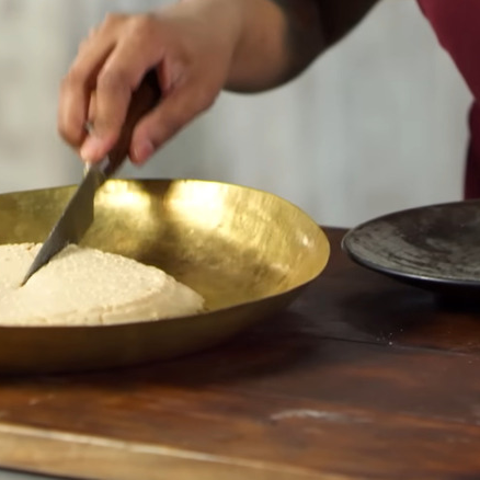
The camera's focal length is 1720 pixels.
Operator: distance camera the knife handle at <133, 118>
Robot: 1.103 m
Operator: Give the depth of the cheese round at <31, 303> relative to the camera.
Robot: 0.938 m
